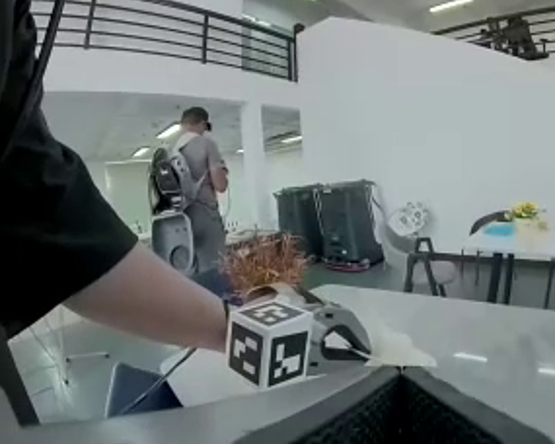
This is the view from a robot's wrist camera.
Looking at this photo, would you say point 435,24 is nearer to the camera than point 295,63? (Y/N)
N
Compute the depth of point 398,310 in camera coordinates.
0.74 m
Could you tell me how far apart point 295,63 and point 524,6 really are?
5.40 m
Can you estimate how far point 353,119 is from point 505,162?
2.15 m
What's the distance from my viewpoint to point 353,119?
3.91 m
